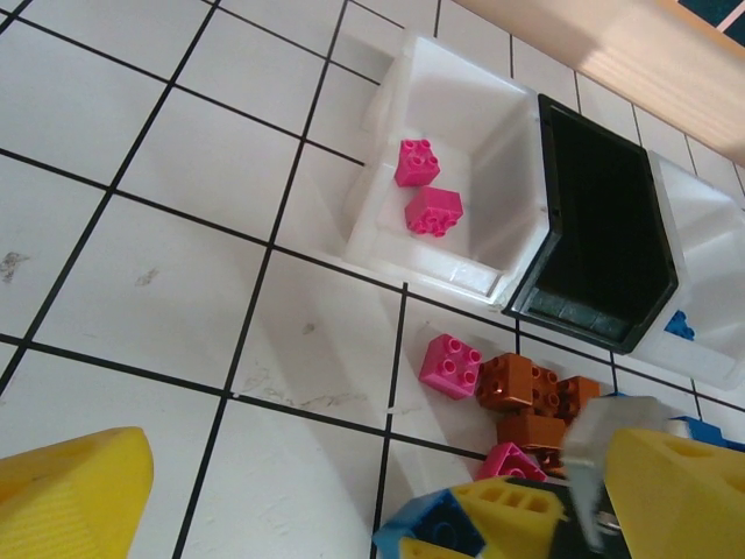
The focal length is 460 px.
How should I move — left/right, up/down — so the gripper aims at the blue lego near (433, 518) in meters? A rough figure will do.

right by 0.03 / down by 0.13

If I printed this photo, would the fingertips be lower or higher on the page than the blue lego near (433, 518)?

higher

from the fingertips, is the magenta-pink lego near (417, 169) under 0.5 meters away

yep

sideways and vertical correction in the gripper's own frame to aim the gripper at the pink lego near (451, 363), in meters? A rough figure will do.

right by 0.05 / down by 0.11

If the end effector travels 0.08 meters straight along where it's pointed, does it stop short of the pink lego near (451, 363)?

yep

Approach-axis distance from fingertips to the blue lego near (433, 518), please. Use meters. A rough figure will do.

0.08

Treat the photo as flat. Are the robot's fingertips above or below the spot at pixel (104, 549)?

above

